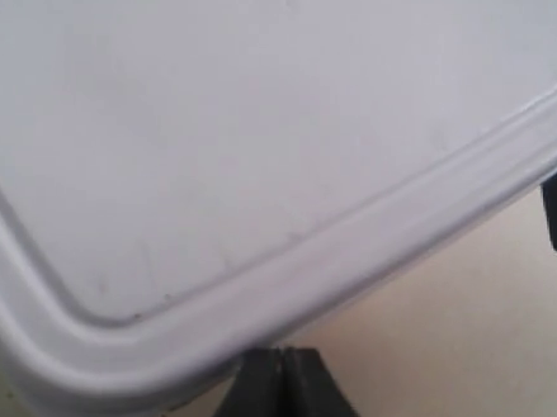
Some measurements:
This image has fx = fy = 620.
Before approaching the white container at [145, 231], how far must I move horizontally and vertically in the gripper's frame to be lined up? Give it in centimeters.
left: 3.0, then up: 2.5
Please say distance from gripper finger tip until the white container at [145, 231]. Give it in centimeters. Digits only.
4.5
